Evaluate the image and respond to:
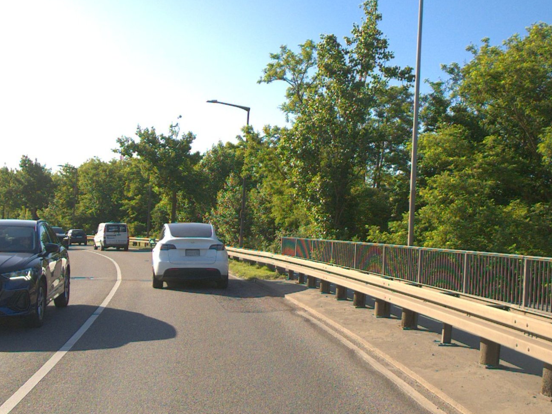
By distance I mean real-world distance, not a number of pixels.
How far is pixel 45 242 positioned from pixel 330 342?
609 cm

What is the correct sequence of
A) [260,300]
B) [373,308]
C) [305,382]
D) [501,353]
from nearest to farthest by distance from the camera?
[305,382] < [501,353] < [373,308] < [260,300]

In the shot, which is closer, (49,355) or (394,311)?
(49,355)

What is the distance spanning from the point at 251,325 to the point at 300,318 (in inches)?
36.9

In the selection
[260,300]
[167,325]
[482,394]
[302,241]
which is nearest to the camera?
[482,394]

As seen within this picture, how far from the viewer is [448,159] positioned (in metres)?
20.6

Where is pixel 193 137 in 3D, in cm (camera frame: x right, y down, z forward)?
(-550, -439, 4568)

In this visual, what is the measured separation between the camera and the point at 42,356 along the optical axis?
7.83m

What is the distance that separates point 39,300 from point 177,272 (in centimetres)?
596

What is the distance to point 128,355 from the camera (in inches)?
317

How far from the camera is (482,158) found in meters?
19.1

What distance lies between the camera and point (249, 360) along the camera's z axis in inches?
307

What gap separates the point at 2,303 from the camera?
400 inches

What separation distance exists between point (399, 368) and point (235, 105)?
118 ft

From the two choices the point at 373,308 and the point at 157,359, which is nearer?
the point at 157,359

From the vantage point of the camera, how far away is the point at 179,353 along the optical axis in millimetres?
8105

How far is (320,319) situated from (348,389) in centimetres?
476

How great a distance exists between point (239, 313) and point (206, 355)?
405cm

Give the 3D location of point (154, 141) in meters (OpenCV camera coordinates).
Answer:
(-8.30, -4.26, 46.81)

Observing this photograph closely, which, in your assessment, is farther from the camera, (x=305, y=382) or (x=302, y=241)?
(x=302, y=241)

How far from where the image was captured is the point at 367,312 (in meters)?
11.6

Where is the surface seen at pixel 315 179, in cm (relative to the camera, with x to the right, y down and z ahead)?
(145, -95, 2553)

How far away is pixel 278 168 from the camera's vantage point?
31.8 metres
